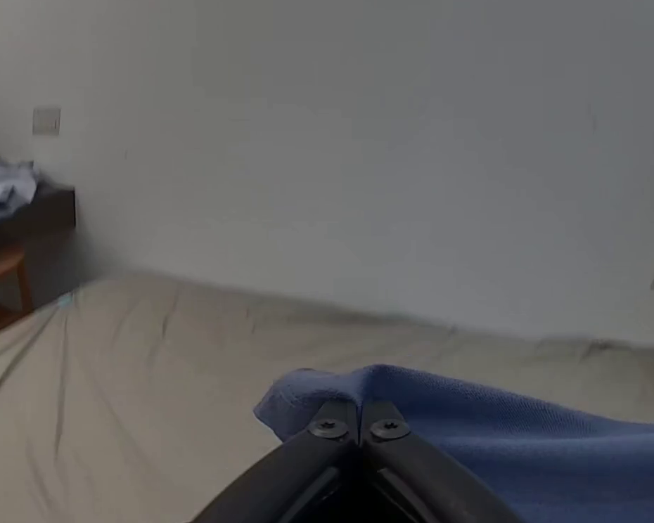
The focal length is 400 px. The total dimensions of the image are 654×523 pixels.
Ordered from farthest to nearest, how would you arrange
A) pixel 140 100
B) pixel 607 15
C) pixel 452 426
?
pixel 140 100, pixel 607 15, pixel 452 426

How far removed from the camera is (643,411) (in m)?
0.67

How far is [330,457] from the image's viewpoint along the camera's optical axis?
82 mm

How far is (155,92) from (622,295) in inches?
59.56

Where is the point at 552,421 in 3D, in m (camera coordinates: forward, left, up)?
(0.139, -0.090, -0.068)

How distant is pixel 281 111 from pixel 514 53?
631mm

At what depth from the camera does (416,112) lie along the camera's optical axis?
940 mm

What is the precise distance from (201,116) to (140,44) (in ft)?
1.13

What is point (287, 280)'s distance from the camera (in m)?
1.15

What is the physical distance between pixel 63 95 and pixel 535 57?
60.25 inches

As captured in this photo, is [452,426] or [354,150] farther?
[354,150]

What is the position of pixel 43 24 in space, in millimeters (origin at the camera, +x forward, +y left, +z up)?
(1119, 1128, 872)

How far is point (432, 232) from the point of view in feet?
3.33

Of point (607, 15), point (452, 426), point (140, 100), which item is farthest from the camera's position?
point (140, 100)

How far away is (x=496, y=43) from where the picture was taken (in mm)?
842

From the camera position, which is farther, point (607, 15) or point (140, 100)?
point (140, 100)

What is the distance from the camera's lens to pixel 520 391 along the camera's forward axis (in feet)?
2.56

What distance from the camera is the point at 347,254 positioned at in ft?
3.56

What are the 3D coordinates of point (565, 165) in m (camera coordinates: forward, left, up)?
(0.887, -0.613, 0.239)

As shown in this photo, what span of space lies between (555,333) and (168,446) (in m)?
1.01

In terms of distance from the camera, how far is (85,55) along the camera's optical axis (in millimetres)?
1109

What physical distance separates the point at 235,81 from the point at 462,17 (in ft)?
2.08
